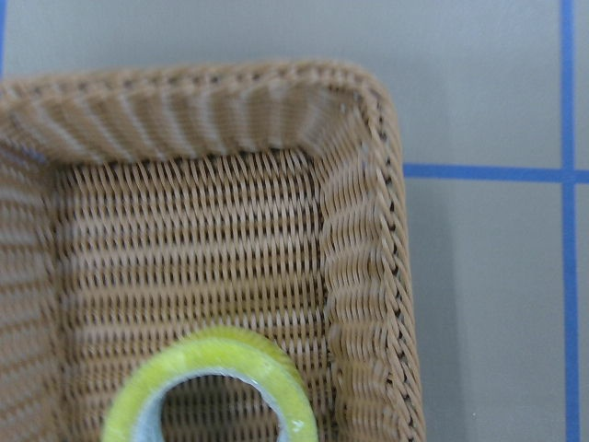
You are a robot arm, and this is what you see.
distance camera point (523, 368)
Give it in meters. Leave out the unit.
0.290
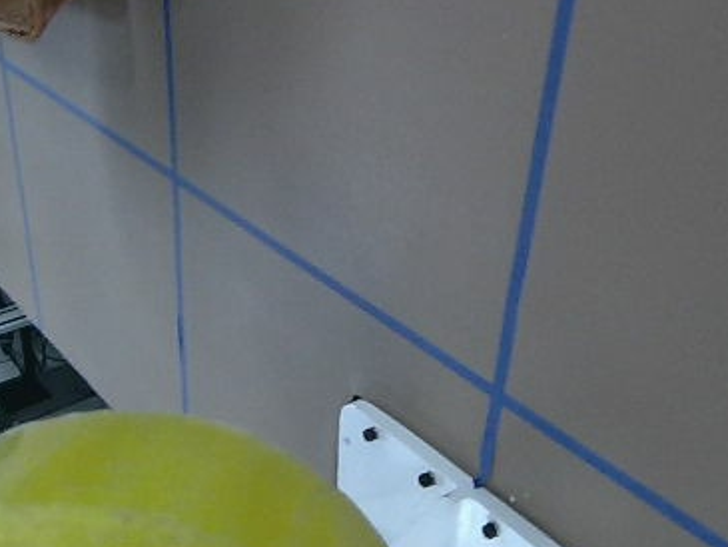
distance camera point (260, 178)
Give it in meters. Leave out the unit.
0.733
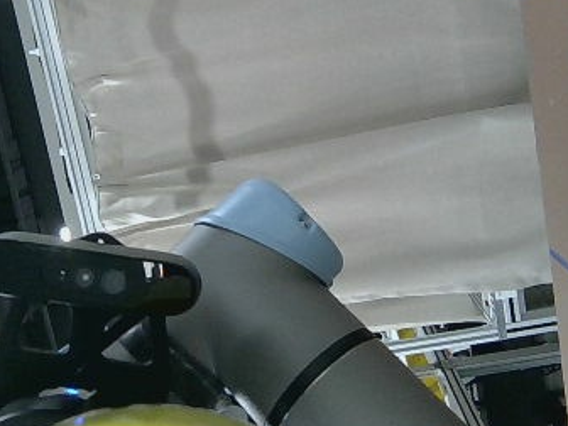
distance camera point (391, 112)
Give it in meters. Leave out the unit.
1.738
